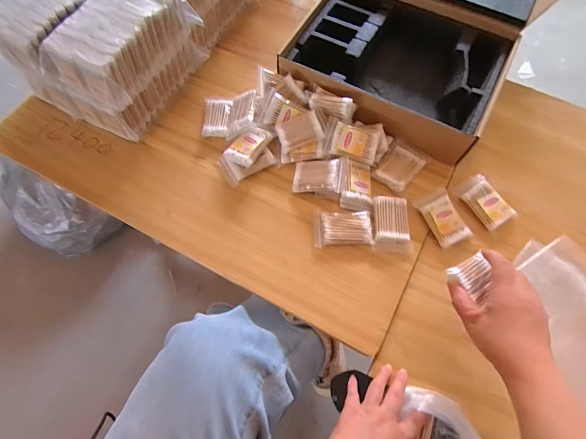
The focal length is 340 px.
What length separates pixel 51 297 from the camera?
126.6 centimetres

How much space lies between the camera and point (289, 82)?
22.40 inches

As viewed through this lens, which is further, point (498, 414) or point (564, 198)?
point (564, 198)

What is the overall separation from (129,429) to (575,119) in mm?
877

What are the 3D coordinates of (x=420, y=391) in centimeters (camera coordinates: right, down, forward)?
(16.8, 22.7, 44.3)

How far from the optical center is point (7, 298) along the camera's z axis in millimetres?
1189

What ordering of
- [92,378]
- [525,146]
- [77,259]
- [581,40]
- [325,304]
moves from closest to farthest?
[325,304] → [525,146] → [77,259] → [92,378] → [581,40]

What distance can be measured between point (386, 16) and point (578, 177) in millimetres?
462

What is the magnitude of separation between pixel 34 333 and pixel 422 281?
1.413 meters

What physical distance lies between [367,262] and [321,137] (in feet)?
0.731

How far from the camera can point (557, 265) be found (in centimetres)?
52.0

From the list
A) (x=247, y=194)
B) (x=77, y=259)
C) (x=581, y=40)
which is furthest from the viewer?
(x=581, y=40)

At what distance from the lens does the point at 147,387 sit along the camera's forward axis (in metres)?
0.382

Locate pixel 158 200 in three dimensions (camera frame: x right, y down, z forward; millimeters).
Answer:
(-227, -33, 565)

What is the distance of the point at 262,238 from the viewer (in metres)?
0.550

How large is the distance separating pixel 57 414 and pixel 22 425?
111mm

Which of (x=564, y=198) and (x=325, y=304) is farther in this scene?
(x=564, y=198)

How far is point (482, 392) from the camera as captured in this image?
17.06 inches

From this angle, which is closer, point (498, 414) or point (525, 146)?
point (498, 414)

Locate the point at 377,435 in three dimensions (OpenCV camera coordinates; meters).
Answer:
(0.096, 0.244, 0.379)

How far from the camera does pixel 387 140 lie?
0.594m

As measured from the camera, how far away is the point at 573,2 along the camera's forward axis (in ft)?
5.469

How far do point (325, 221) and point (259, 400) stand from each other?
267 mm
